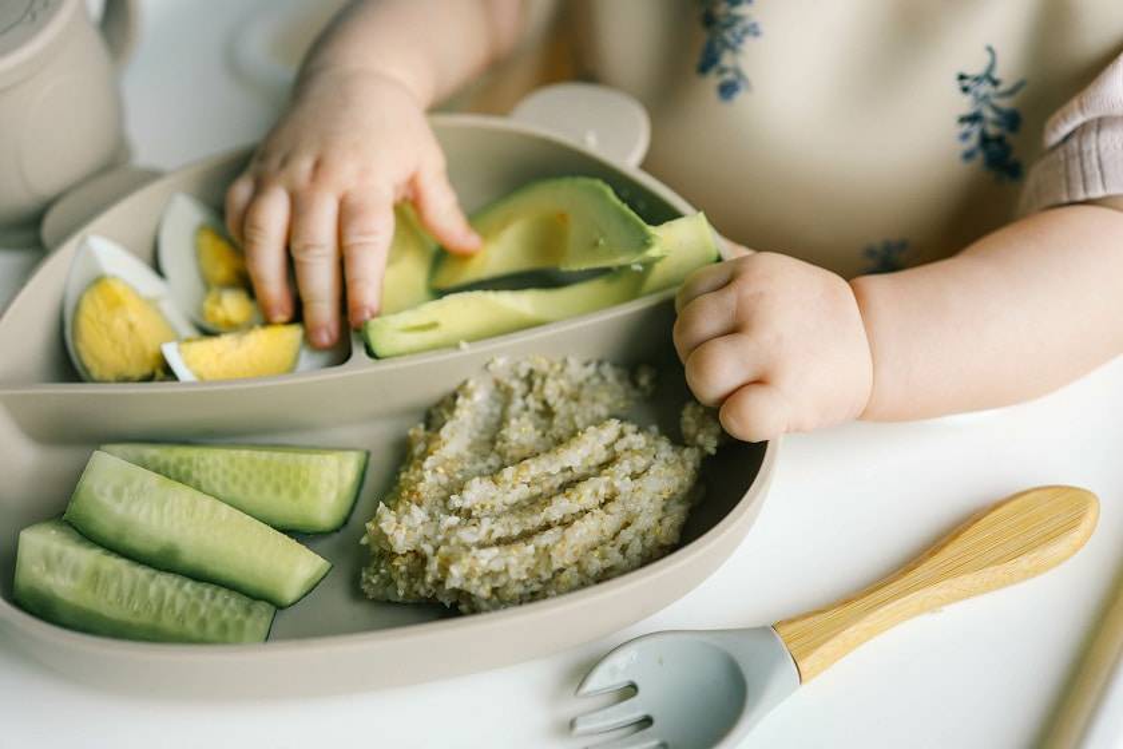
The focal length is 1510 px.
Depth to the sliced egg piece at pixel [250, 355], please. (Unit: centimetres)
38.8
